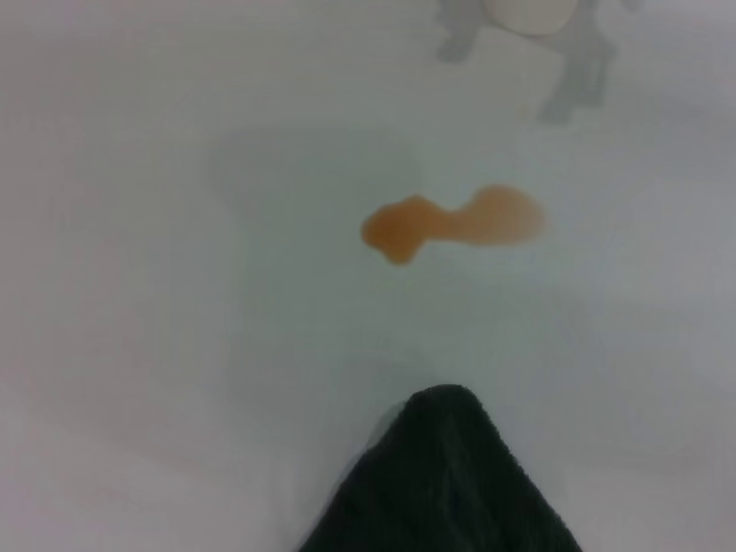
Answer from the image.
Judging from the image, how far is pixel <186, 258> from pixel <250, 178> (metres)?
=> 0.052 m
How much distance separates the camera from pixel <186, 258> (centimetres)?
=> 30.5 cm
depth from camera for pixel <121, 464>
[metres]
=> 0.259 m
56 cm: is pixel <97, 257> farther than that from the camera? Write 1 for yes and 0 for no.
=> 0
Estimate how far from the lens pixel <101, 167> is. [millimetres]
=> 323 mm
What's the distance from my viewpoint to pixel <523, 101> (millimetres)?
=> 378 mm
